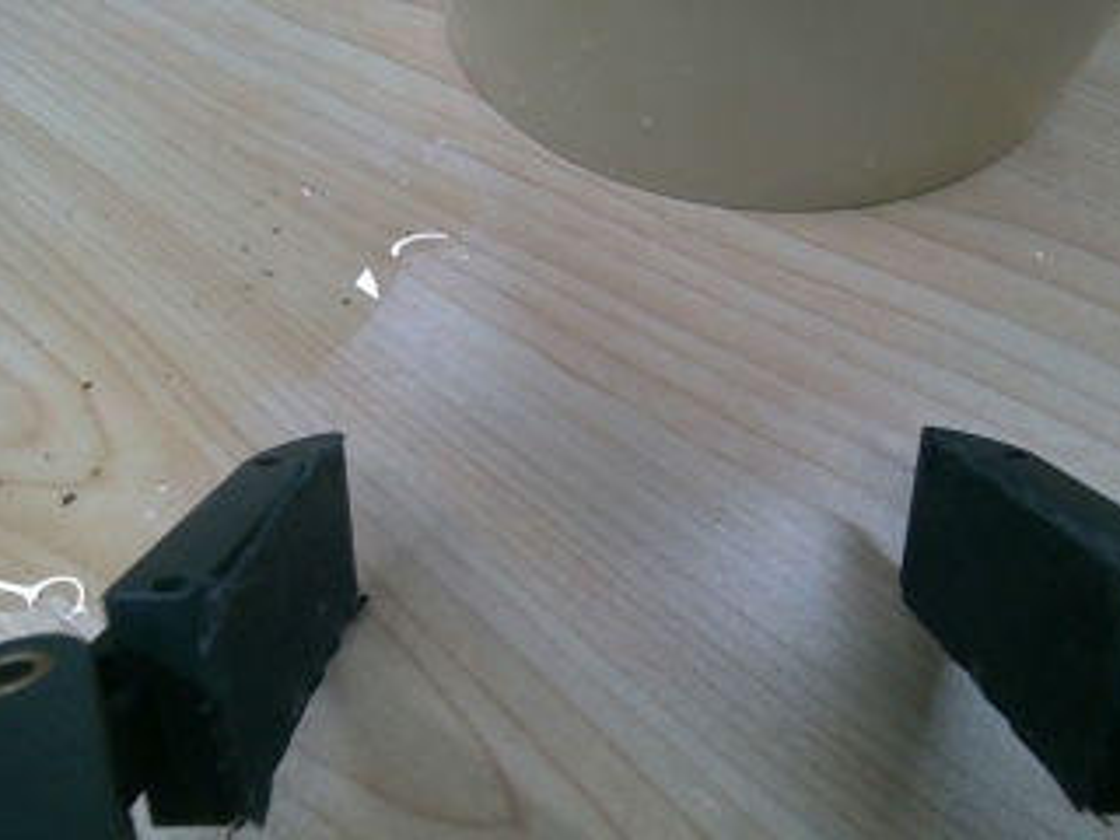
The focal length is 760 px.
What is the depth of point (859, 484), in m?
0.111
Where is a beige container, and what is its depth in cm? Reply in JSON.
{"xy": [743, 103], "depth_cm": 11.8}
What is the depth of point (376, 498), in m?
0.110
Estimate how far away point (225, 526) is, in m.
0.068
